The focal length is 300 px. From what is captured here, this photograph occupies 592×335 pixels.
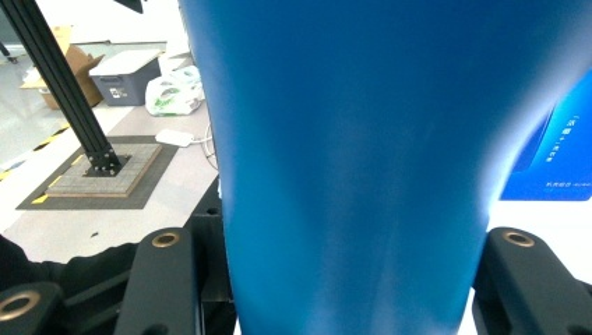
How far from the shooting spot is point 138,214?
1.343 m

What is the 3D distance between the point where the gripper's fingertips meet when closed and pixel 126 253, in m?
0.418

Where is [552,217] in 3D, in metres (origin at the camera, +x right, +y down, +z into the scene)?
(0.289, 0.056, 0.339)

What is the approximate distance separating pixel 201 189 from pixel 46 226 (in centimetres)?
67.1

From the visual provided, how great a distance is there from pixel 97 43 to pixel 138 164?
8.628ft

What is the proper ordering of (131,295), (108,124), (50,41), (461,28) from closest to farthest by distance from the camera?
(461,28) → (131,295) → (50,41) → (108,124)

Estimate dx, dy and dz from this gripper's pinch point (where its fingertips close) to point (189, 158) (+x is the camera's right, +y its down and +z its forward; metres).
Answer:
(-0.596, -0.054, 1.561)

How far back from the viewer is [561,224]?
1.082 feet

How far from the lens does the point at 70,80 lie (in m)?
1.306

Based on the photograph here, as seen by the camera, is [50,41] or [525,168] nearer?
[525,168]

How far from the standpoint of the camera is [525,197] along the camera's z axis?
0.355 metres

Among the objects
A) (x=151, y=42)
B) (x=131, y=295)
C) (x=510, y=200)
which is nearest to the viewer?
(x=131, y=295)

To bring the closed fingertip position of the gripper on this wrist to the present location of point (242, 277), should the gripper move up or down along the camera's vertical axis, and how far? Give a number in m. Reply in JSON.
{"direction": "down", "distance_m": 0.017}

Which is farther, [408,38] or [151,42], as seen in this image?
[151,42]

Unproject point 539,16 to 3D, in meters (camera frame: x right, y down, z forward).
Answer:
(0.028, -0.017, 0.034)

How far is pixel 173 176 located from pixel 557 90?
5.405 ft

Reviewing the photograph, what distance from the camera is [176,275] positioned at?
6.1 centimetres

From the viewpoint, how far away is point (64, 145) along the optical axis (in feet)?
6.156

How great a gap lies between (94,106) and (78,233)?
1.394m

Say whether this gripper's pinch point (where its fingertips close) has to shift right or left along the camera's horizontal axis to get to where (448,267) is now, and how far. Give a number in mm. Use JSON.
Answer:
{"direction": "right", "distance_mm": 20}

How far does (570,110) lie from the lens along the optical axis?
0.932 ft

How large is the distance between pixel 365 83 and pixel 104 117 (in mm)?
2486

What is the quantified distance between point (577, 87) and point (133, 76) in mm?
2456

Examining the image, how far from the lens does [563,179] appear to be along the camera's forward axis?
33.4 cm

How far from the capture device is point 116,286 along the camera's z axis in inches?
2.71

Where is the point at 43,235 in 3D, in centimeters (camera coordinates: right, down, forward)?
(-106.9, 29.0, 127.9)

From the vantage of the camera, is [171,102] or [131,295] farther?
[171,102]
